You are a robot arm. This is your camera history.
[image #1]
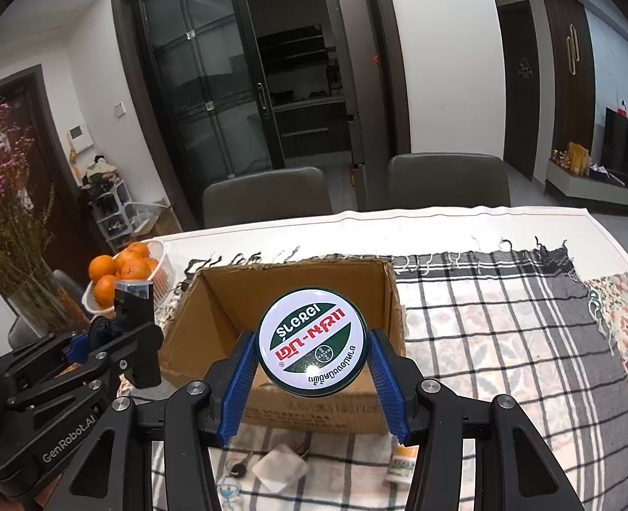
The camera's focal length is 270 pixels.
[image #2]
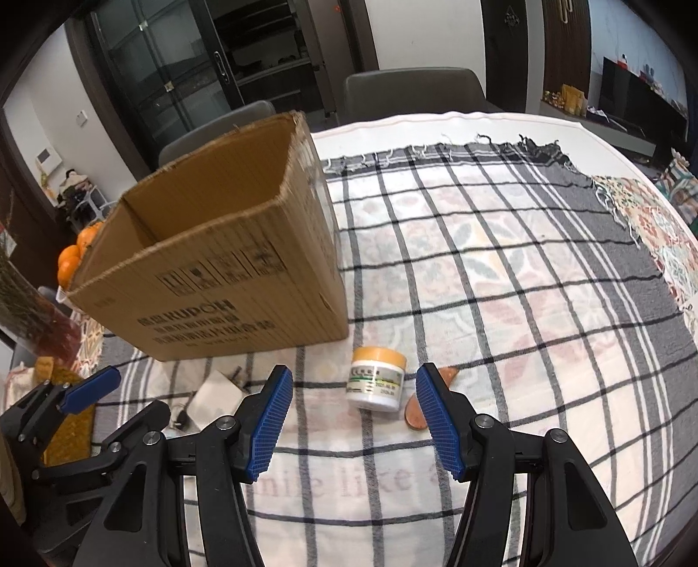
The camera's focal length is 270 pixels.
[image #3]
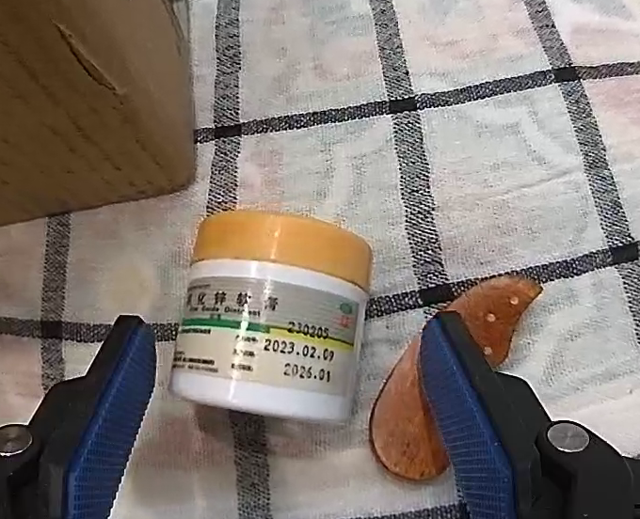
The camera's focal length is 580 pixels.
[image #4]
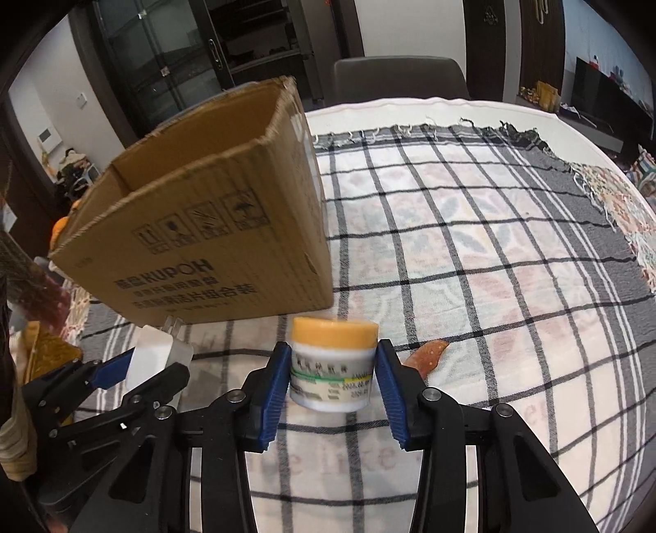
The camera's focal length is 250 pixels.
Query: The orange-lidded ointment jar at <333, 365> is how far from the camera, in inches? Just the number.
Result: 4.0
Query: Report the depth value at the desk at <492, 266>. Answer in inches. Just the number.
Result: 7.8
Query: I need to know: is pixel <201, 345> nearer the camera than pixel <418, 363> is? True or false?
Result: false
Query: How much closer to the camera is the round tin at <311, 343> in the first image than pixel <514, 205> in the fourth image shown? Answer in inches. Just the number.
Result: 5.4
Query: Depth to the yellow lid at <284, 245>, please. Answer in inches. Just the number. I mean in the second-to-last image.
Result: 4.4
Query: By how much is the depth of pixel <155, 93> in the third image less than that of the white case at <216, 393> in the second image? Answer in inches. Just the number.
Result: 2.9
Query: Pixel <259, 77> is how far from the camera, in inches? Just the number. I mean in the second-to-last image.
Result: 6.7
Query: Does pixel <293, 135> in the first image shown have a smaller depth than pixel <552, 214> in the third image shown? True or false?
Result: false
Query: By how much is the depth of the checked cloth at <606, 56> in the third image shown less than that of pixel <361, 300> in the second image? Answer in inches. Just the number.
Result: 3.5
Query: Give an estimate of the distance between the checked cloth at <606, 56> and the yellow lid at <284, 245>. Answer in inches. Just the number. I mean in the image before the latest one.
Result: 4.9
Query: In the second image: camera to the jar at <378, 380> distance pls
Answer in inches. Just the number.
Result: 6.6
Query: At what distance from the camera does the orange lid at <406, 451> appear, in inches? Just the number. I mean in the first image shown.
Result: 8.0
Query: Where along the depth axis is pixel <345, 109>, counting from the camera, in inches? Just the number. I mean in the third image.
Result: 6.4
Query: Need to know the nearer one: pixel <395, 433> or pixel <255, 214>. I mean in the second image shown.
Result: pixel <255, 214>
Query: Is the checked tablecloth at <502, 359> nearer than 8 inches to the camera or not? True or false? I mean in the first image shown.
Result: false
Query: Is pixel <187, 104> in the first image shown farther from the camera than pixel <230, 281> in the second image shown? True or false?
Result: true
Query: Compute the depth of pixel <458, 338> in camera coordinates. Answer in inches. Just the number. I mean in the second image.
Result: 8.3
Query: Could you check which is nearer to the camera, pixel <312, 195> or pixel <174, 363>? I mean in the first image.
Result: pixel <174, 363>
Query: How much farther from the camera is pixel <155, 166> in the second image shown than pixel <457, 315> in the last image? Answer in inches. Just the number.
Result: 41.4
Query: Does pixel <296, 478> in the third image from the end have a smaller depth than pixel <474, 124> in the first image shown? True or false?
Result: true
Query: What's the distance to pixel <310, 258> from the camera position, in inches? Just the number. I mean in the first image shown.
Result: 21.1
